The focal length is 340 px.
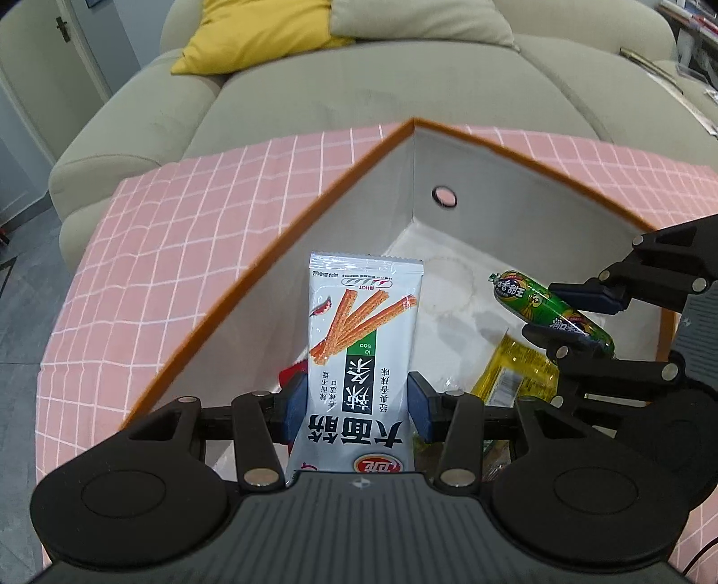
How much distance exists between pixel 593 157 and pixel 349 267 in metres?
0.421

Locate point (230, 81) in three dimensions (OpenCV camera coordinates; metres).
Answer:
(-0.295, -0.495, 0.596)

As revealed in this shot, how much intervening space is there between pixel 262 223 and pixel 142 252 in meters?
0.159

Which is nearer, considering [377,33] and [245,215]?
[245,215]

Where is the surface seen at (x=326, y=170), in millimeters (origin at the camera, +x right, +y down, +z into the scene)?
(-41, -151, 367)

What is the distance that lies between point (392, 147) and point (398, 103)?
0.946 feet

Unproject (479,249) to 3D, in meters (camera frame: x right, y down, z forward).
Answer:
(0.106, -0.047, 0.287)

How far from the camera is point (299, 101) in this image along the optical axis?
18.61 inches

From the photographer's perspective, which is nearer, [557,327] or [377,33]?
[557,327]

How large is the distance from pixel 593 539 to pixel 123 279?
0.427 meters

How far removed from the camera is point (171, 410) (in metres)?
0.083

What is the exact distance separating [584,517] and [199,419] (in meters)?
0.098

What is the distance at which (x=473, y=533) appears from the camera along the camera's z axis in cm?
4.5

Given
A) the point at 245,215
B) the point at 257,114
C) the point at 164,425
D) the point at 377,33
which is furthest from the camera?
the point at 377,33

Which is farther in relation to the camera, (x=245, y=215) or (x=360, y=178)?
(x=245, y=215)

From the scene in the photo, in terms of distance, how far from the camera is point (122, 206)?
15.51 inches

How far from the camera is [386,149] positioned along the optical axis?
0.686 feet

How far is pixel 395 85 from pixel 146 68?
698mm

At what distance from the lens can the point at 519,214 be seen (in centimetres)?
22.9

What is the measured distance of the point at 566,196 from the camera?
0.189 m

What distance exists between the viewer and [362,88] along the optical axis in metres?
0.466

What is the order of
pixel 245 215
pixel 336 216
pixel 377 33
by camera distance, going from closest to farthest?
pixel 336 216 < pixel 245 215 < pixel 377 33

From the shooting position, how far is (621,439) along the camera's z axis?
81mm
